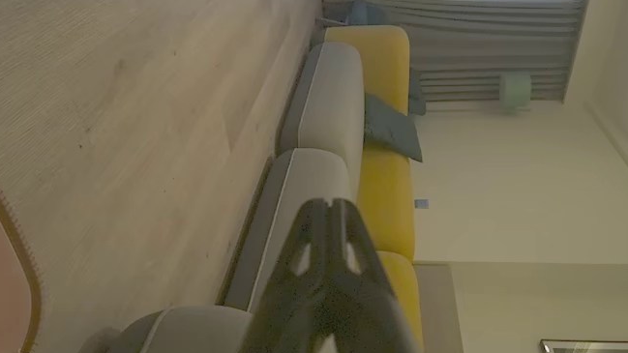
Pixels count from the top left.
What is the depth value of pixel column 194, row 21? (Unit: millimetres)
1290 mm
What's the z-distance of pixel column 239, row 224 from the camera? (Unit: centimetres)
171.2 cm
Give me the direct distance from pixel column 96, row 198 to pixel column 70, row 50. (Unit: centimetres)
26.0 cm
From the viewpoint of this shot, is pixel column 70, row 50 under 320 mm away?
no
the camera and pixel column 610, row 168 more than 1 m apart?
yes
